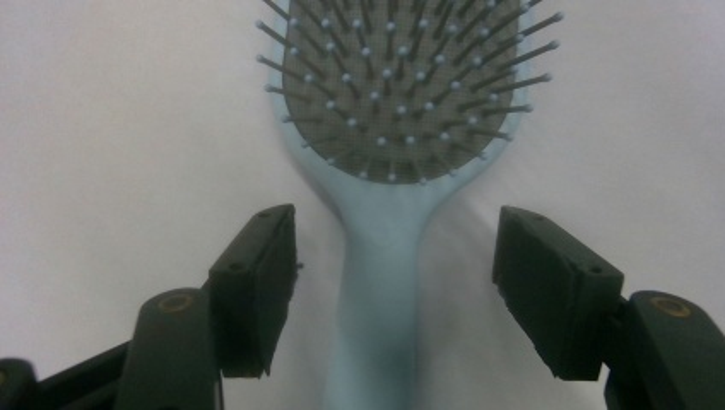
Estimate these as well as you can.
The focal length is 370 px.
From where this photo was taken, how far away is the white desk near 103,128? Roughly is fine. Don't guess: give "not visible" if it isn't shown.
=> Looks like 13 centimeters.
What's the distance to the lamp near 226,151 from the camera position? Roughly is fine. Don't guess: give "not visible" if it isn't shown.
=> not visible
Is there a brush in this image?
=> Yes.
